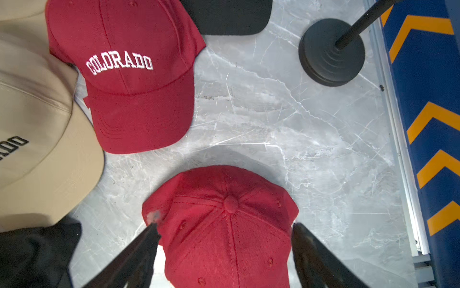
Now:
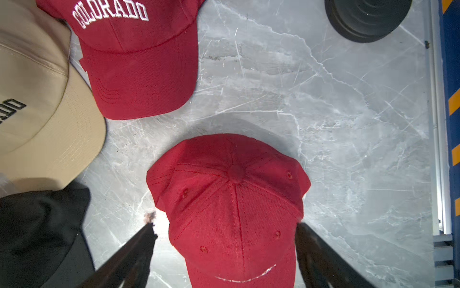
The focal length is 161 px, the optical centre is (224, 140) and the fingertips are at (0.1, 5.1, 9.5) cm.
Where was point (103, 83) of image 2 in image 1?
[106, 120]
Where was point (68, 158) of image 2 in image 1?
[64, 191]
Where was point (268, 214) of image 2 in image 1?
[261, 242]
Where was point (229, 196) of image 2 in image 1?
[225, 226]
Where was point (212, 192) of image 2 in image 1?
[209, 223]
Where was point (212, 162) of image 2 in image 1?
[208, 193]
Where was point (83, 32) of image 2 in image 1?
[93, 78]
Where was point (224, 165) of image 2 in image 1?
[220, 196]
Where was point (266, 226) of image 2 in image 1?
[259, 254]
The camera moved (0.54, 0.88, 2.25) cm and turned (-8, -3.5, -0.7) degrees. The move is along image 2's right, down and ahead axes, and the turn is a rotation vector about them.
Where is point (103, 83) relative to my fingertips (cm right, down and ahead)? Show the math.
Match in image 1: (106, 120)
Lens distortion: small
Without the rotation = (106, 120) rotated by (8, 3.5, 0.7) degrees = (118, 97)
Parallax in x = 118 - 103 = 15 px
Pixels from centre = 118 - 224 = -106 px
Depth = (focal length * move right - pixels from centre * move ahead) / parallax = (161 * 0.54 - (-106) * 2.25) / 15 = (86.94 - (-238.5)) / 15 = 325.44 / 15 = 21.7 cm
Right of the camera ≈ -16.4 cm
Down from the camera ≈ -7.2 cm
From the fingertips = (right, down, depth) - fingertips = (-16.4, -7.2, 21.7) - (0.1, 5.1, 9.5) = (-16.5, -12.3, 12.2) cm
Between the fingers? no
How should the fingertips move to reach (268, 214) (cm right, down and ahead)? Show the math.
Match in image 1: (261, 242)
Lens distortion: small
Without the rotation = (261, 242) rotated by (8, 3.5, 0.7) degrees = (267, 215)
Parallax in x = 267 - 268 = -1 px, too small to triangulate
Depth by eye ≈ 15.1 cm
Right of the camera ≈ 4.1 cm
Down from the camera ≈ 6.4 cm
From the fingertips = (right, down, depth) - fingertips = (4.1, 6.4, 15.1) - (0.1, 5.1, 9.5) = (4.0, 1.3, 5.6) cm
Between the fingers? no
